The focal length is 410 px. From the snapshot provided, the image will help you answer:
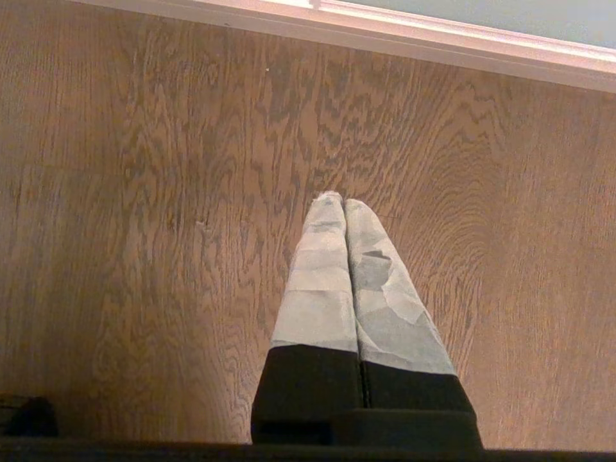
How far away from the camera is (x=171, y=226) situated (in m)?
0.546

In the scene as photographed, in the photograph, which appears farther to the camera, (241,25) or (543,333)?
(543,333)

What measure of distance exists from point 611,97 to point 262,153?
1.594 feet

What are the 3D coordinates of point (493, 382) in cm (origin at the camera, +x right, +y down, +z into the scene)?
(26.1, 21.4, 58.2)

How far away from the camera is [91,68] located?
533 millimetres

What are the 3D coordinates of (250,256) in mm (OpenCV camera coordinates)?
(-78, 34, 553)

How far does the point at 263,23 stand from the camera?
1.723ft

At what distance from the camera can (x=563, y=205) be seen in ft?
1.885

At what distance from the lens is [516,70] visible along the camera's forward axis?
0.547 m

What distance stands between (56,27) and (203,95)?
0.685ft

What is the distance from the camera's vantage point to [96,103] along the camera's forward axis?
1.755 ft

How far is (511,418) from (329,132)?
1.561ft

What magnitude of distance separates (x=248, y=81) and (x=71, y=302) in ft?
1.236

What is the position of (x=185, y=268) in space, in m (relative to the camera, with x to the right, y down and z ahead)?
(-0.164, 0.050, 0.550)

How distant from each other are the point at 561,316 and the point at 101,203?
0.650 m

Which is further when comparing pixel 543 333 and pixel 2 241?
pixel 543 333

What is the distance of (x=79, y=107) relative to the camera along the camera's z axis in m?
0.534

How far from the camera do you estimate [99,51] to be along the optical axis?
53.2 cm

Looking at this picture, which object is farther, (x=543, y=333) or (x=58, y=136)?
(x=543, y=333)

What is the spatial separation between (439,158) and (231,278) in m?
0.323

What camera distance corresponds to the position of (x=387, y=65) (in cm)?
55.1
